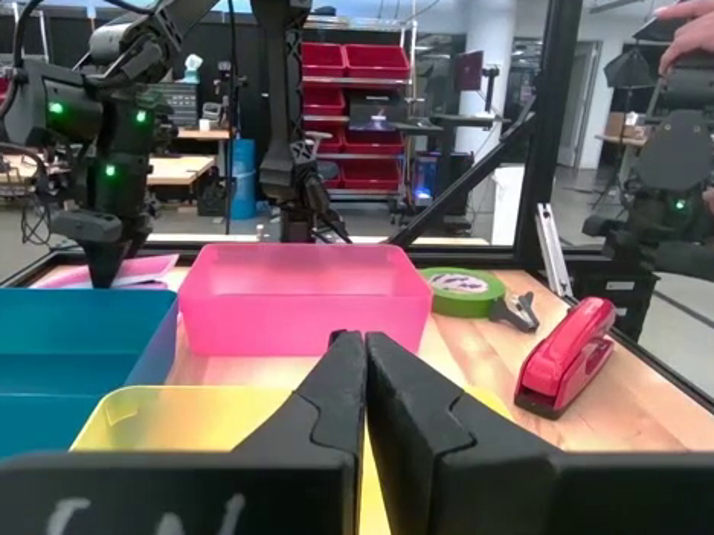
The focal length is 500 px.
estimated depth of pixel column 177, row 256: 67.5cm
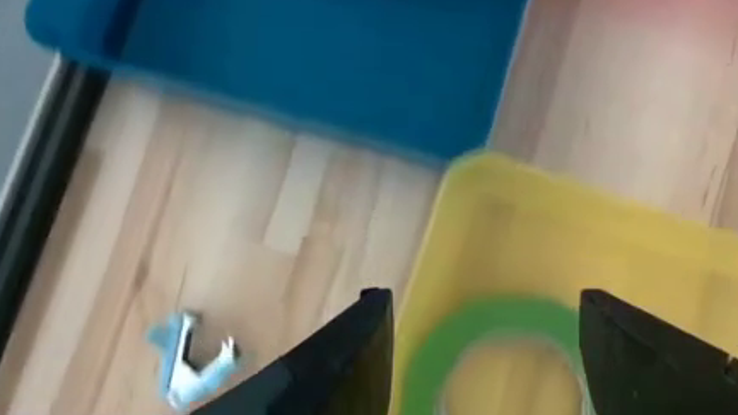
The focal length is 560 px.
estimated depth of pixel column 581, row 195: 31.0cm
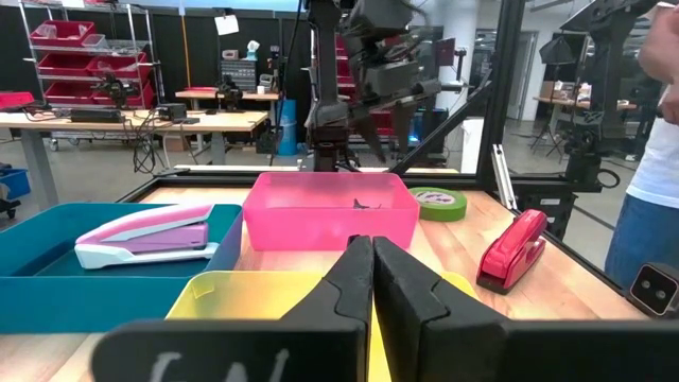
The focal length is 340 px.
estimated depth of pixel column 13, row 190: 281.8cm
